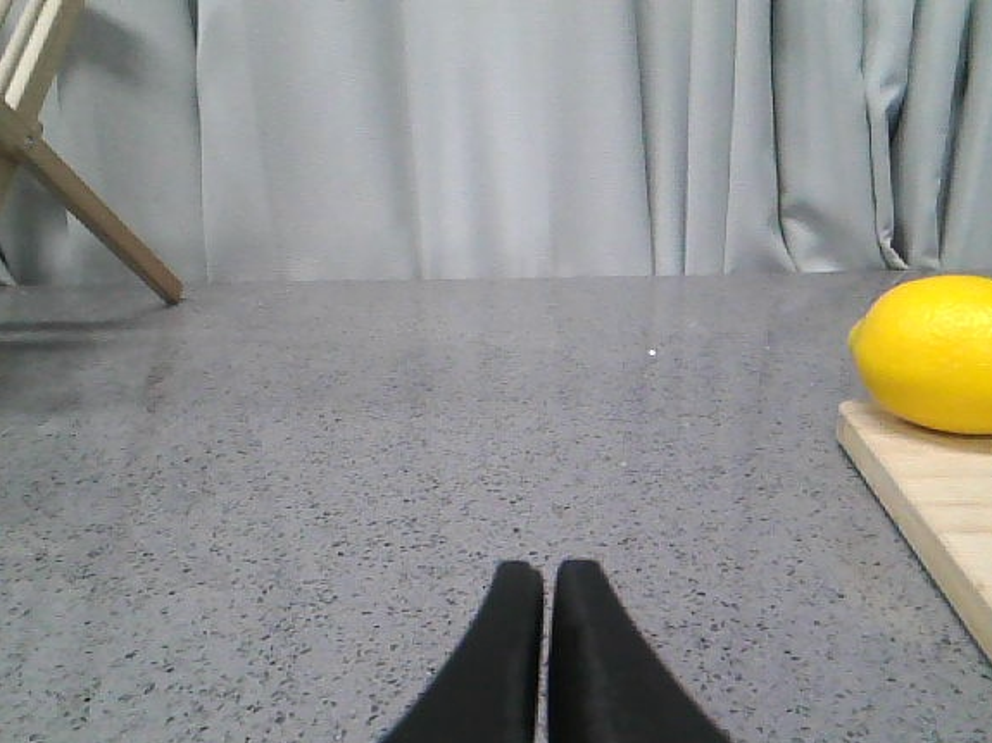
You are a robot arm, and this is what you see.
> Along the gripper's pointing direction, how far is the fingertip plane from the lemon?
About 20 cm along the axis.
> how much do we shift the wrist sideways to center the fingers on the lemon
Estimate: 16 cm right.
